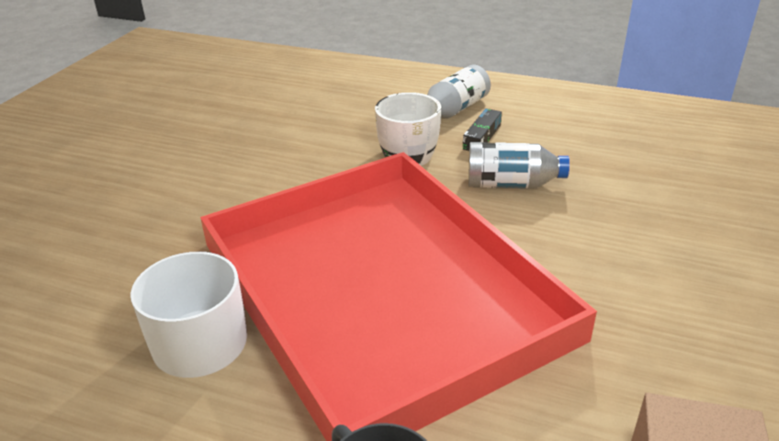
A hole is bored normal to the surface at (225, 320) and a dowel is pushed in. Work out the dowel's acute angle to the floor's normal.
Approx. 89°

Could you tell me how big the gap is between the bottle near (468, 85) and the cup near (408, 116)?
Approx. 40 millimeters

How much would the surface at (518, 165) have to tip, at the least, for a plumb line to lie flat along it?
Approx. 32°

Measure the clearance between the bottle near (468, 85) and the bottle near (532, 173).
Approx. 129 millimeters

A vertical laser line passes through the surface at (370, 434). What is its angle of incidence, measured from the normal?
Approx. 90°

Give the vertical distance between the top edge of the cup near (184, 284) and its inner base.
Approx. 76 millimeters

